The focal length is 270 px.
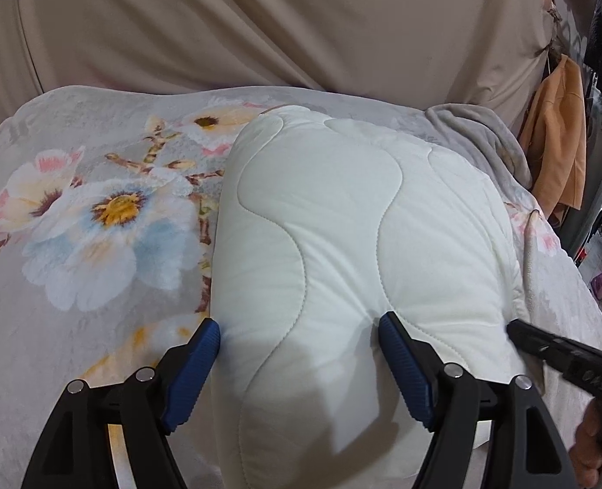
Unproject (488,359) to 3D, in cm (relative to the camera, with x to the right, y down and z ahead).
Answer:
(10.7, 6.5, 11.3)

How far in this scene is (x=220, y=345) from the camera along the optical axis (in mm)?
108

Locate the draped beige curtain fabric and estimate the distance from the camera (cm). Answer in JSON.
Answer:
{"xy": [254, 23], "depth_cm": 33.9}

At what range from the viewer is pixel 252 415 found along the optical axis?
0.291 feet

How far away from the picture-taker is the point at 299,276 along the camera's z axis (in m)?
0.119

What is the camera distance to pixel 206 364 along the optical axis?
9.0 cm

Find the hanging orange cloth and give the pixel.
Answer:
(559,149)

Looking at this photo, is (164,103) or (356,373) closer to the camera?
(356,373)

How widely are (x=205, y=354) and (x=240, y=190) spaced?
0.102m

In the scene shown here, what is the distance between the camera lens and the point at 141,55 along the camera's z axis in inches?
12.52

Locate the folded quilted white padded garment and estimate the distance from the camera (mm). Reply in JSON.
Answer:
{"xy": [341, 235], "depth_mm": 131}

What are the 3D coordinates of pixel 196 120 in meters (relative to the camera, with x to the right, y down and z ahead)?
(-0.152, -0.183, 0.341)

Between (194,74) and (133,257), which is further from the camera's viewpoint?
(194,74)

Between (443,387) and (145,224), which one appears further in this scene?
(145,224)

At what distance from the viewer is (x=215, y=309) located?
0.406ft

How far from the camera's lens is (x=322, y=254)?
0.125m

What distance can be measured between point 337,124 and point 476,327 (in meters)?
0.177

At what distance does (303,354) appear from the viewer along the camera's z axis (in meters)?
0.100

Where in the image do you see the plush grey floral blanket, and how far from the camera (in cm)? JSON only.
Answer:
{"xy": [80, 270], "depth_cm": 18.1}

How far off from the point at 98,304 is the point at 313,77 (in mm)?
524

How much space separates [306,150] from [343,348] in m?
0.126
